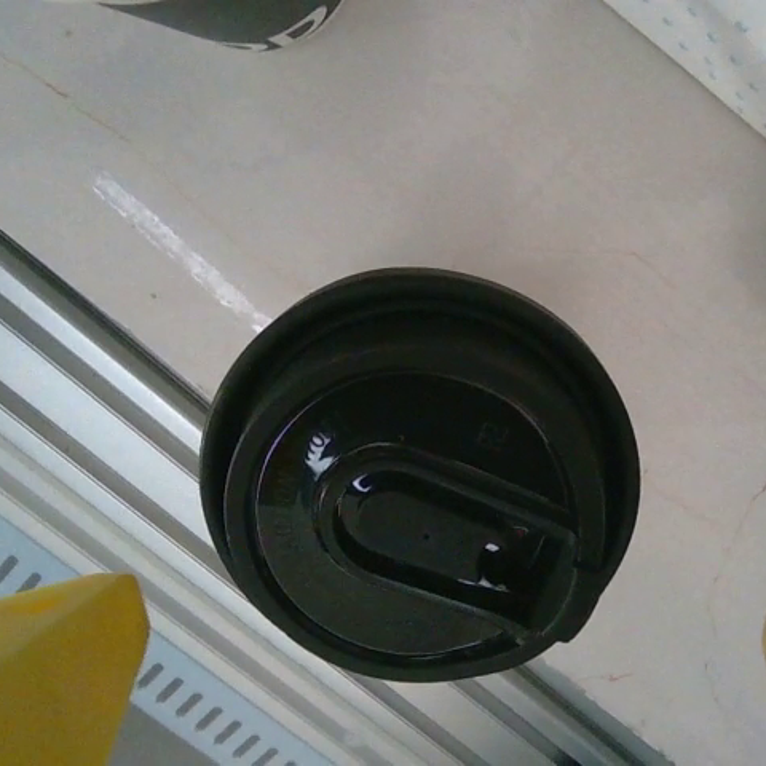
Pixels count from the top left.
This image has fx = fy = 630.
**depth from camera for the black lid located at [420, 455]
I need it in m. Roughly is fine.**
roughly 0.11 metres

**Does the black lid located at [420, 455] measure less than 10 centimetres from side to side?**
yes

